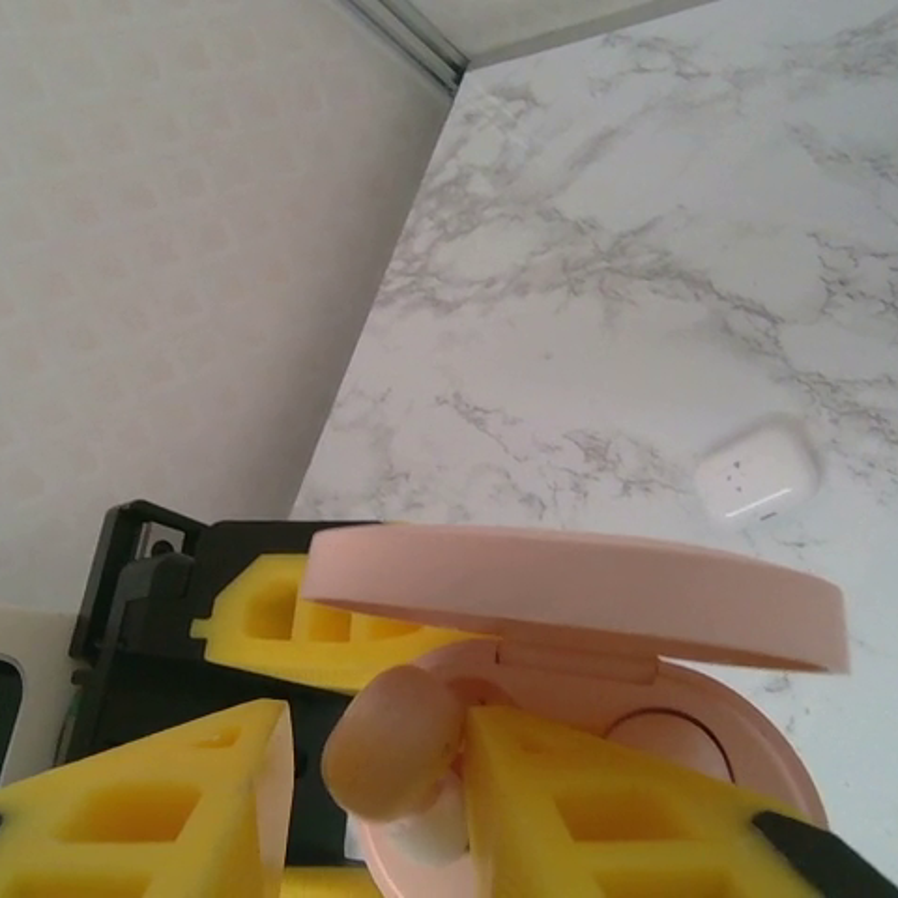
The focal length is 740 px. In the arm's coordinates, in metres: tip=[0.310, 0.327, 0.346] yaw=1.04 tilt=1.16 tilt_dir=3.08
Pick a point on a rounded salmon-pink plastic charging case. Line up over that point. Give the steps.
Rounded salmon-pink plastic charging case: at (586, 612)
Where the gripper would land: (379, 735)
Offset right in the image ≈ 0.037 m
Offset up in the image ≈ 0.007 m
Image right, in the arm's axes = (cos(yaw), sin(yaw)) = (cos(1.04), sin(1.04)) = (0.506, 0.862)
Image up, in the arm's axes = (-sin(yaw), cos(yaw)) = (-0.862, 0.506)
Move = offset right × image right + offset up × image up = 0.037 × (0.506, 0.862) + 0.007 × (-0.862, 0.506) = (0.013, 0.035) m
Goal = tip + move = (0.310, 0.327) + (0.013, 0.035) = (0.323, 0.362) m
Length of the move = √(0.013² + 0.035²) = 0.037 m
Lined up before moving (within 0.02 m)? 0.037 ≥ 0.02, so no
